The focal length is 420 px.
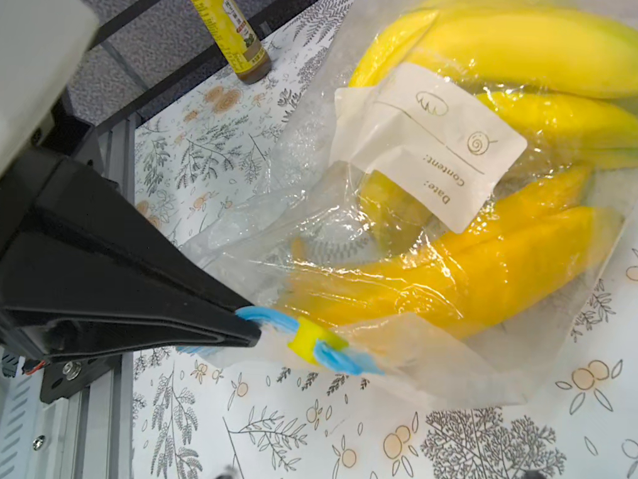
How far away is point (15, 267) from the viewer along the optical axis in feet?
0.404

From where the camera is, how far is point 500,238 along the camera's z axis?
18.1 cm

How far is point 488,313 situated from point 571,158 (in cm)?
8.1

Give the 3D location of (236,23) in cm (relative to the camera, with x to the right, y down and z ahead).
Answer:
(-8.6, -21.6, 47.9)

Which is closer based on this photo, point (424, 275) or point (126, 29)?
point (424, 275)

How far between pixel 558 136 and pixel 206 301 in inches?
6.58

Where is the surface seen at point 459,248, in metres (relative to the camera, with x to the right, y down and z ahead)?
(0.064, 0.004, 0.185)

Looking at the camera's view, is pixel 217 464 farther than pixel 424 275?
Yes

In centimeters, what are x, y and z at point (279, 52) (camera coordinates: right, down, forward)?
(-4.5, -21.5, 54.2)

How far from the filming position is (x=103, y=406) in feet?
1.084

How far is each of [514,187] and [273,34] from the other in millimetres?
477

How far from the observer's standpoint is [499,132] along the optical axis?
0.185m

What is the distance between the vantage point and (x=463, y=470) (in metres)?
0.185

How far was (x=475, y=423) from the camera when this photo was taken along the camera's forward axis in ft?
0.635

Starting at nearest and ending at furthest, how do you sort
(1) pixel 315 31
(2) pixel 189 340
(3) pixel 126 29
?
(2) pixel 189 340, (1) pixel 315 31, (3) pixel 126 29

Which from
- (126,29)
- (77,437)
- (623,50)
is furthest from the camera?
(126,29)

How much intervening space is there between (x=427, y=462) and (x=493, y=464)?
31mm

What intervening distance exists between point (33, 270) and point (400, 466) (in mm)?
168

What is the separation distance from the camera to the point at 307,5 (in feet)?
2.046

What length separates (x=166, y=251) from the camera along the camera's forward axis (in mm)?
146

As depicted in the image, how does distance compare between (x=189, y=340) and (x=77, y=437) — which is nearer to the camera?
(x=189, y=340)

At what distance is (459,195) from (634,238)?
0.103m

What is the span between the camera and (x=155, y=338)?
0.161 metres
